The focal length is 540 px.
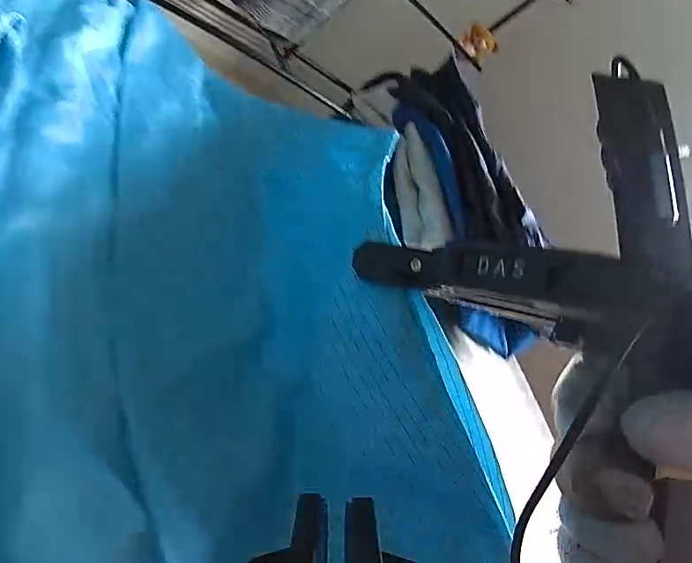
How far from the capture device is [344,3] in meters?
1.022

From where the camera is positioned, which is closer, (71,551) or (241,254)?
(71,551)

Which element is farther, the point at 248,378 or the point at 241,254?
the point at 241,254

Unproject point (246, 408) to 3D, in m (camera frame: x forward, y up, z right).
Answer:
(0.277, -0.066, -0.053)

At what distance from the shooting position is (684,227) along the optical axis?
17.2 cm

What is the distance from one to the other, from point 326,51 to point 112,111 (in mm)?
1262

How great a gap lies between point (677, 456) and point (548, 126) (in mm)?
1497

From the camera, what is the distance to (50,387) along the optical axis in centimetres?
20.1

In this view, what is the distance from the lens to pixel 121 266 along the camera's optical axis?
0.280m

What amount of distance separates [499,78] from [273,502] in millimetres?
1626

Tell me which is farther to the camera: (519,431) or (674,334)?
(519,431)

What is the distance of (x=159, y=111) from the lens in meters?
0.409

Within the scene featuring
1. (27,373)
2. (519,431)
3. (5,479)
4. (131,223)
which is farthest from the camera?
(519,431)

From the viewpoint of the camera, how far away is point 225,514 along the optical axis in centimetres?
22.4

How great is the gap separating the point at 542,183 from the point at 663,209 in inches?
54.26

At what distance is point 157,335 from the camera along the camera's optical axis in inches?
10.51

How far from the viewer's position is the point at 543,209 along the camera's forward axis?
1440 mm

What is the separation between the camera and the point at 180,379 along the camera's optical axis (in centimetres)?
26.0

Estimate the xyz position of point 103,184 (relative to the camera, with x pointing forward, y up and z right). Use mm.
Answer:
(308, 64, -147)

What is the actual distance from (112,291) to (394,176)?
0.380m

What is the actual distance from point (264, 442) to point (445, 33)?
3.700 ft

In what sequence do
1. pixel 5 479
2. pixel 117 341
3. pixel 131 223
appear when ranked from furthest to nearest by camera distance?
pixel 131 223
pixel 117 341
pixel 5 479

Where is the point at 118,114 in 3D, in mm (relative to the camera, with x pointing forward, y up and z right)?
(368, 130, -166)
